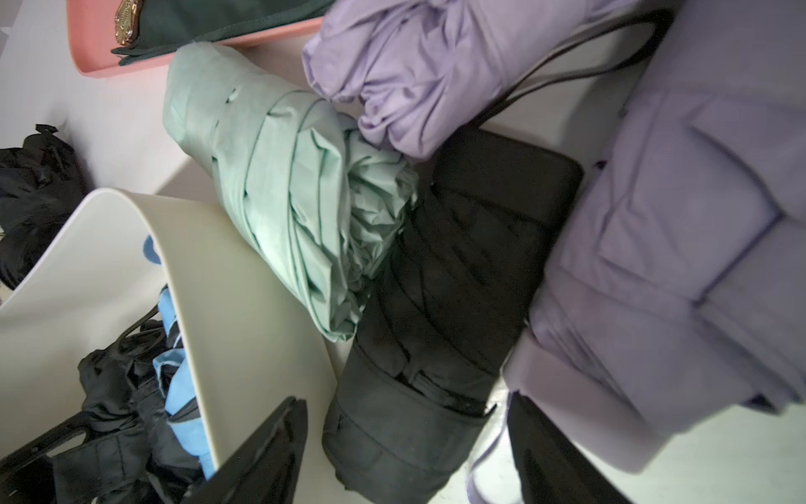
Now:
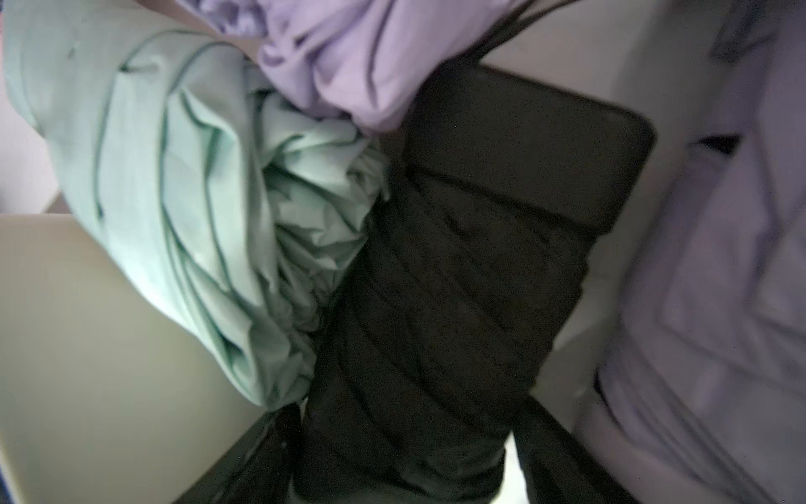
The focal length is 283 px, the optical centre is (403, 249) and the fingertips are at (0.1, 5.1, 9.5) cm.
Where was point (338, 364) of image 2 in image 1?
[376, 307]
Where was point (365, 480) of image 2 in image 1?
[385, 379]
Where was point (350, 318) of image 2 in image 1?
[386, 276]
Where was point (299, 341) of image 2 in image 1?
[349, 295]
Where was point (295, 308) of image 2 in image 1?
[351, 267]
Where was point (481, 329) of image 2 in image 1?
[471, 280]
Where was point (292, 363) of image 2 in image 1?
[344, 308]
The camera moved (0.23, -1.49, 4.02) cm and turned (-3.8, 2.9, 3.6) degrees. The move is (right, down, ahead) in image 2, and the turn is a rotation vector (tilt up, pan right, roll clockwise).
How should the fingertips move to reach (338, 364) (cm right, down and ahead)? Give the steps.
Same point in image 1: (376, 307)
Lens distortion: small
Without the rotation = (376, 307) rotated by (3.8, -2.9, -3.6) degrees = (365, 290)
Parallax in y = 290 - 364 = -74 px
Pixels from centre = 290 - 249 = 41 px
Depth = (focal length * move down - pixels from centre * move ahead) / parallax = (283 * (-1.49) - 41 * 4.02) / (-74) = (-421.67 - 164.82) / (-74) = -586.49 / (-74) = 7.9 cm
Right of the camera ≈ -1.8 cm
Down from the camera ≈ 3.0 cm
Offset = (right, down, depth) - fingertips = (-1.8, 3.0, 7.9) - (0.1, 5.1, 9.5) = (-1.9, -2.1, -1.6) cm
Would closing now pinch that exact spot? no
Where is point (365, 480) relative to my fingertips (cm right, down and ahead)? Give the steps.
Same point in image 1: (385, 379)
Lens distortion: small
Without the rotation = (385, 379) rotated by (3.8, -2.9, -3.6) degrees = (379, 359)
Parallax in y = 359 - 480 = -121 px
Pixels from centre = 359 - 249 = 110 px
Depth = (focal length * move down - pixels from centre * move ahead) / parallax = (283 * (-1.49) - 110 * 4.02) / (-121) = (-421.67 - 442.2) / (-121) = -863.87 / (-121) = 7.1 cm
Right of the camera ≈ -1.0 cm
Down from the camera ≈ 5.5 cm
Offset = (right, down, depth) - fingertips = (-1.0, 5.5, 7.1) - (0.1, 5.1, 9.5) = (-1.1, 0.4, -2.4) cm
Would closing now pinch that exact spot? yes
